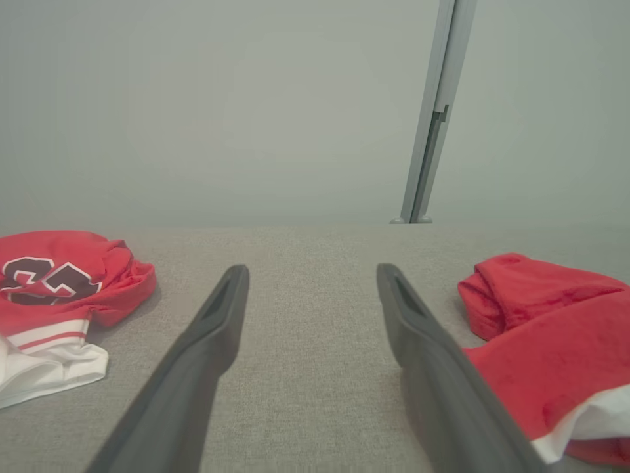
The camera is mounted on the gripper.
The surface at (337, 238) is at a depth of 440 mm.
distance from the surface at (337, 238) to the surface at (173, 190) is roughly 442 mm
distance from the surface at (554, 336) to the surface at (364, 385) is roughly 140 mm
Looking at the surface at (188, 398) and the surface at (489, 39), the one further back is the surface at (489, 39).
